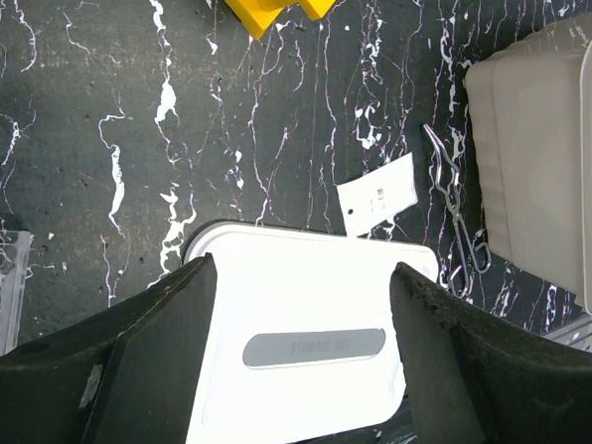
From the hand's current position, the white rectangular plastic tub at (575, 74) is to the right.
Along where the gripper points, the separation between its tips and the white rectangular plastic tub at (575, 74) is 22.2 centimetres.
